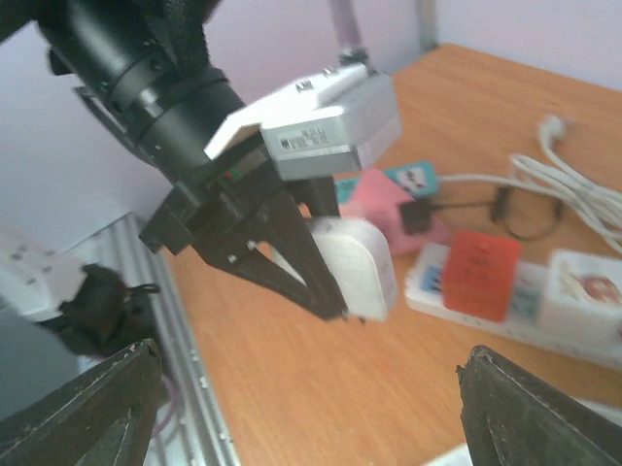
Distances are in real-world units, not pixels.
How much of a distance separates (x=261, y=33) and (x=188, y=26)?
21.96 inches

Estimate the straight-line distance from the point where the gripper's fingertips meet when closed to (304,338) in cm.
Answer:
37.3

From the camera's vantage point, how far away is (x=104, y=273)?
0.442 m

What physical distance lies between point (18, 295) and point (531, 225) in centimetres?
56.6

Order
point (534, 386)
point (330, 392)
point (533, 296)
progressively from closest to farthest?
1. point (534, 386)
2. point (533, 296)
3. point (330, 392)

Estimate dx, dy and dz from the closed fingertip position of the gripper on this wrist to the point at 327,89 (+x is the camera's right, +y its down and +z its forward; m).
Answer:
(0.006, -0.081, 0.032)

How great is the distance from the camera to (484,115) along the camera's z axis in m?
0.611

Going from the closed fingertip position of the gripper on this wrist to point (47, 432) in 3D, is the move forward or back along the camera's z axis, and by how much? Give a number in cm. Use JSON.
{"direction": "back", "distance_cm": 4.0}

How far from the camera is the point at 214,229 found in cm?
18.8

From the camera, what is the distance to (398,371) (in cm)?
39.6

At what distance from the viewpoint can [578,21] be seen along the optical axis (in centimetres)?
55.2

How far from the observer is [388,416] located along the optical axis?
1.218 ft

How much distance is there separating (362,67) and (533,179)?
0.457 m

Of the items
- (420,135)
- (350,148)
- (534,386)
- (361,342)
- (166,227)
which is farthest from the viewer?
(420,135)

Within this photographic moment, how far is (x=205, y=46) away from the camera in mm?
183

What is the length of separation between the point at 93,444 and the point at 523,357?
398 mm

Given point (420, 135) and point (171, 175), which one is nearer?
point (171, 175)

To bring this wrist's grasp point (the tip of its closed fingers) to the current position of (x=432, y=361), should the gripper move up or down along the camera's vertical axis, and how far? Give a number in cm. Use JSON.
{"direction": "down", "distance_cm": 10.2}

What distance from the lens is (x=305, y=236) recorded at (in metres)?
0.184

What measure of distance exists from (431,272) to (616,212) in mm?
207

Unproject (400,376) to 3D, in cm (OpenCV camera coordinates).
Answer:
(9.6, 15.1, 39.3)

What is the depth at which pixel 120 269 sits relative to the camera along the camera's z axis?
64.2 centimetres

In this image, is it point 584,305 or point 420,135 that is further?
point 420,135

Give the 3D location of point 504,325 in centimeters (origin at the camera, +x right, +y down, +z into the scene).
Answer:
(19.0, 9.3, 36.7)

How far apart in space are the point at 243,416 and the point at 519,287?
321mm

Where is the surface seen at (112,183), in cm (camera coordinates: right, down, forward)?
(-35.5, -8.6, 68.9)

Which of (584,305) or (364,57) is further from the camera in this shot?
(584,305)
